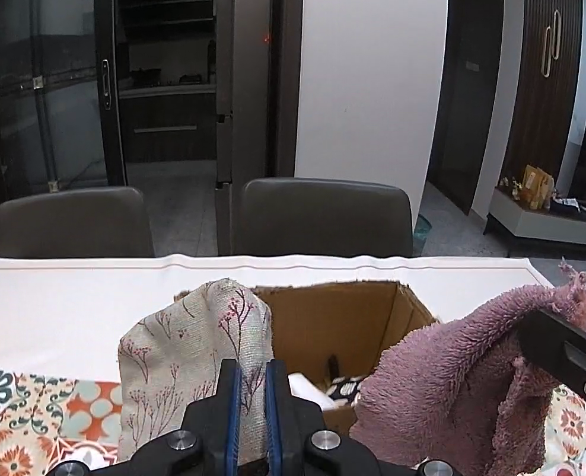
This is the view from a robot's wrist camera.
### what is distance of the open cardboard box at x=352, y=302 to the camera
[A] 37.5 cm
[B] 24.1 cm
[A]

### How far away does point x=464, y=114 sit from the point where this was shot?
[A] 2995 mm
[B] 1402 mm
[A]

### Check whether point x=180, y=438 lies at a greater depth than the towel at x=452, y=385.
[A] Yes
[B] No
[B]

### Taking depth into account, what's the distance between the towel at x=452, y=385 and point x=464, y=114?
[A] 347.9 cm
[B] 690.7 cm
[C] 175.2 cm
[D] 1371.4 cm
[A]

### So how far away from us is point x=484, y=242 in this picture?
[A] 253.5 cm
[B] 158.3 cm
[A]

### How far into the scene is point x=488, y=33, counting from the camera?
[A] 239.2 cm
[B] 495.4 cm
[A]

